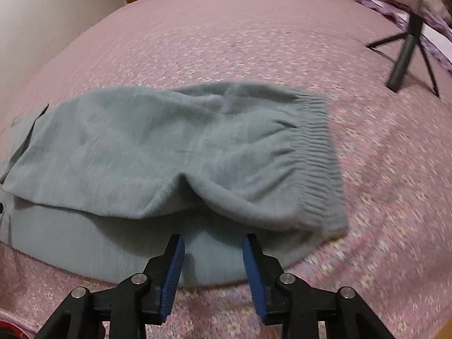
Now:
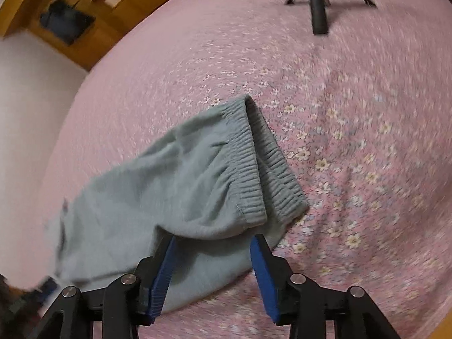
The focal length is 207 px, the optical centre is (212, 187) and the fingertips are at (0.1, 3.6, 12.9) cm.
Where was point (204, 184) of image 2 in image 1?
[255, 156]
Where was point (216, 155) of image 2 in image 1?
[275, 133]
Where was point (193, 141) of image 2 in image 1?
[245, 107]
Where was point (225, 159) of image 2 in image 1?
[292, 142]
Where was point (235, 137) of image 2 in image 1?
[309, 127]
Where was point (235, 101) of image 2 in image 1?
[315, 94]
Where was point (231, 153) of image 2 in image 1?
[300, 140]
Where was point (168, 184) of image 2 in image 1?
[192, 136]
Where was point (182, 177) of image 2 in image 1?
[216, 136]
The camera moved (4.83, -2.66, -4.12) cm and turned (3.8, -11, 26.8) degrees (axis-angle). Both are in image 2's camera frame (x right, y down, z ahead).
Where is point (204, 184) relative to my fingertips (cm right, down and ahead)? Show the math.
Match in image 1: (255, 156)
Lens distortion: small
Without the rotation = (255, 156) rotated by (-3.8, 11, -26.8) degrees = (280, 142)
Parallax in x = 280 - 204 = 76 px
Pixels from centre = 280 - 212 = 68 px
Depth = (focal length · move right - pixels from centre · move ahead) / parallax = (207 · 4.83 - 68 · (-4.12)) / 76 = (999.81 - (-280.16)) / 76 = 1279.97 / 76 = 16.8 cm
Right of the camera = (x - centre x) · depth / focal length = (204 - 212) · 16.8 / 207 = -0.6 cm
Down from the camera = (y - centre y) · depth / focal length = (184 - 187) · 16.8 / 207 = -0.2 cm
Offset = (right, down, depth) - fingertips = (-0.6, -0.2, 16.8) - (0.1, 3.6, 12.9) = (-0.7, -3.8, 3.9) cm
Between the fingers? no
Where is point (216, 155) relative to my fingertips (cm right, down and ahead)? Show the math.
Match in image 1: (275, 133)
Lens distortion: small
Without the rotation = (275, 133) rotated by (-3.8, 11, -26.8) degrees = (288, 111)
Parallax in x = 288 - 216 = 72 px
Pixels from centre = 288 - 212 = 76 px
Depth = (focal length · move right - pixels from centre · move ahead) / parallax = (207 · 4.83 - 76 · (-4.12)) / 72 = (999.81 - (-313.12)) / 72 = 1312.93 / 72 = 18.2 cm
Right of the camera = (x - centre x) · depth / focal length = (216 - 212) · 18.2 / 207 = 0.4 cm
Down from the camera = (y - centre y) · depth / focal length = (155 - 187) · 18.2 / 207 = -2.8 cm
Offset = (right, down, depth) - fingertips = (0.4, -2.8, 18.2) - (0.1, 3.6, 12.9) = (0.3, -6.4, 5.3) cm
Between the fingers? no
